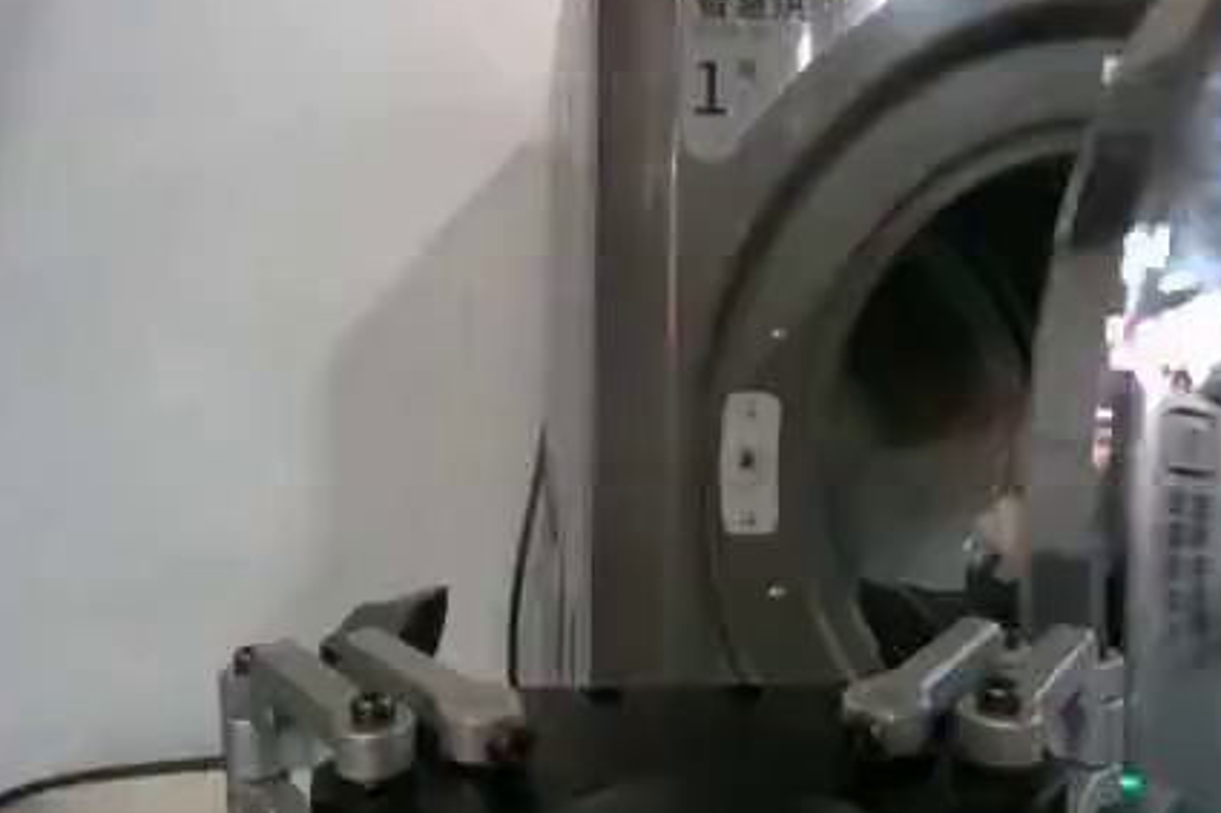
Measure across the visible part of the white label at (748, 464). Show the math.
Actual span ≈ 8.4 cm
Endpoints: (746, 533), (751, 392)
Span in the image = √((751 - 746)² + (533 - 392)²) = 141 px
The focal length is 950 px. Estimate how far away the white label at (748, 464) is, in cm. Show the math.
Depth = focal length × actual span / span in the image = 950 × 8.4 / 141 = 56.6 cm
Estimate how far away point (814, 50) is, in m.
0.557
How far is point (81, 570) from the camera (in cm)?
123.3
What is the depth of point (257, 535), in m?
1.252
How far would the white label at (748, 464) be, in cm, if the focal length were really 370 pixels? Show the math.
Depth = focal length × actual span / span in the image = 370 × 8.4 / 141 = 22.0 cm
